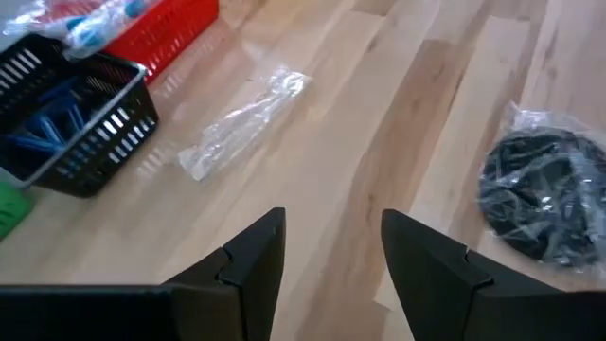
(1) From this vantage point, how far off is the dark round disc located at (x=544, y=193) in millimeters?
Solution: 174
(2) Does the dark round disc located at (x=544, y=193) lie left or right of the jaws?
Solution: right
